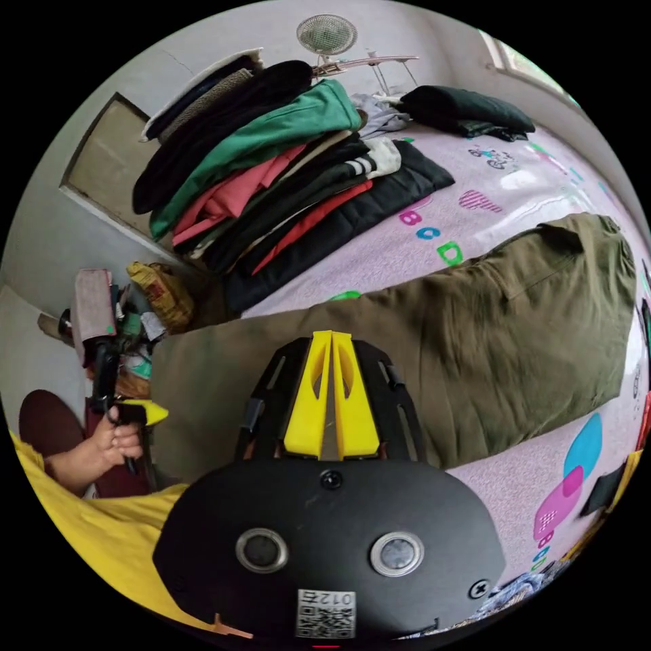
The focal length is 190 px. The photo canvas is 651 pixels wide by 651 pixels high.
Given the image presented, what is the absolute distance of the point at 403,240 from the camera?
34.0cm

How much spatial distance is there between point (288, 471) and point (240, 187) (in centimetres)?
37.9

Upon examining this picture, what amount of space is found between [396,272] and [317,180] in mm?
233

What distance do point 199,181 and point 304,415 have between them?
0.365 meters

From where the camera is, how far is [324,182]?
301 millimetres

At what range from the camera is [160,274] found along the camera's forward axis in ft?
5.494

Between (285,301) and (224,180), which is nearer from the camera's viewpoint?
(224,180)

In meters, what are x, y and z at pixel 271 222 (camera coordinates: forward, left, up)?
(0.337, 0.111, 0.219)

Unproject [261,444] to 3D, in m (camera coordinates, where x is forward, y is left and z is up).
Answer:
(0.057, 0.023, -0.039)

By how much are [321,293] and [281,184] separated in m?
0.232

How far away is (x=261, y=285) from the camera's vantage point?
41.7cm

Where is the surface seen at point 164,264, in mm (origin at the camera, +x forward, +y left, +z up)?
(1788, 2053, 842)

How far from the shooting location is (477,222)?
0.951 ft

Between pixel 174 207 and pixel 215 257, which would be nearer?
pixel 174 207

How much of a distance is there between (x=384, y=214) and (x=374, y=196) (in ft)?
0.175

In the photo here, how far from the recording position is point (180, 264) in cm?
192.9

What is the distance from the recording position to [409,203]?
0.352 metres

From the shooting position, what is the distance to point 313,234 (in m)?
0.395

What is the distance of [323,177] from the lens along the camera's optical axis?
295 mm

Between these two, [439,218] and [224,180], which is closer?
[224,180]

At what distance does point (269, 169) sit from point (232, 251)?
184 millimetres
